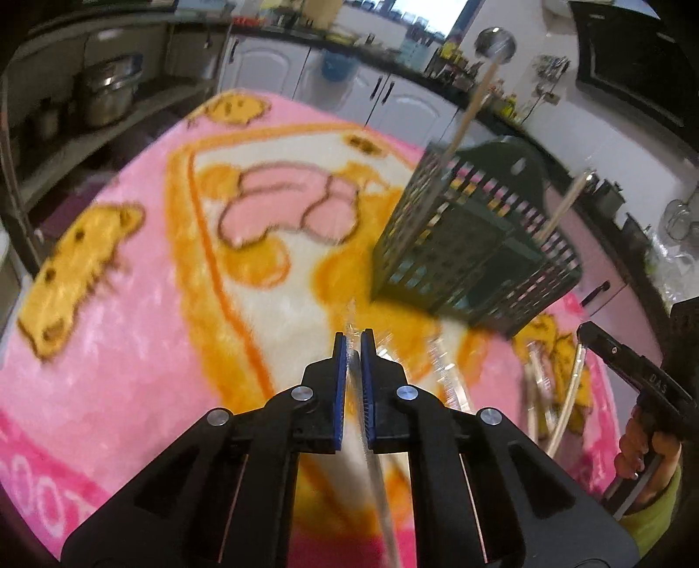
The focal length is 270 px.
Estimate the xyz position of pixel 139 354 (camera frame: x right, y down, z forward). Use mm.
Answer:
(-127, 46, 122)

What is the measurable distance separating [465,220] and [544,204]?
138mm

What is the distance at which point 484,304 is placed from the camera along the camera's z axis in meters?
0.22

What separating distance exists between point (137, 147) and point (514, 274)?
110.8 centimetres

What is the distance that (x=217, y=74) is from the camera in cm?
94.7

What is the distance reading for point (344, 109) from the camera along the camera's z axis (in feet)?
3.90

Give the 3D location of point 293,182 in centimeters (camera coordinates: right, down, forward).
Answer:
(-6.4, -10.9, 29.0)

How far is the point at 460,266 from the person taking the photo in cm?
19.3

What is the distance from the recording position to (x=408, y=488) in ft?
0.42

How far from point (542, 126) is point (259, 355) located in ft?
6.09

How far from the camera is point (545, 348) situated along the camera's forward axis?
27.4cm

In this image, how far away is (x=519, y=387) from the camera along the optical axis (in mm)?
217

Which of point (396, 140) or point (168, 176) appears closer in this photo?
point (168, 176)

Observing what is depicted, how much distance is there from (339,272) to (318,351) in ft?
0.25

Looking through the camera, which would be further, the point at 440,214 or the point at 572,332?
the point at 572,332

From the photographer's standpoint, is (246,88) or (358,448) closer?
(358,448)

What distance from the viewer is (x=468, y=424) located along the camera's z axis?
0.07m
